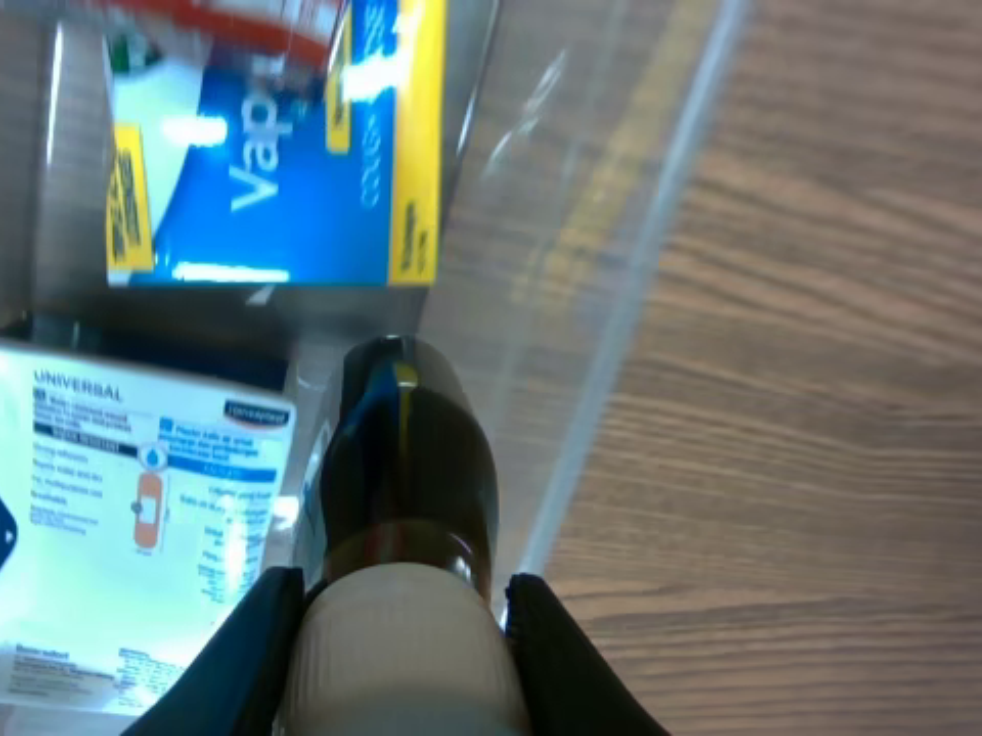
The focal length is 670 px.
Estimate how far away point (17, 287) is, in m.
0.191
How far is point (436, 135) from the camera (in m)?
0.161
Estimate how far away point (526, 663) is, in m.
0.076
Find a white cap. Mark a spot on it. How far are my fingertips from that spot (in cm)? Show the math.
Where the fingertips would meet: pixel (392, 605), depth: about 9.5 cm
White cap: pixel (404, 667), depth: about 7.1 cm
Forward = object depth - fingertip depth = 7.1 - 9.5 = -2.4 cm
Right of the fingertips: about 0.1 cm
Down from the fingertips: about -0.2 cm
Distance = sqrt(forward^2 + right^2 + down^2) = sqrt((-2.4)^2 + 0.1^2 + (-0.2)^2) = 2.4 cm
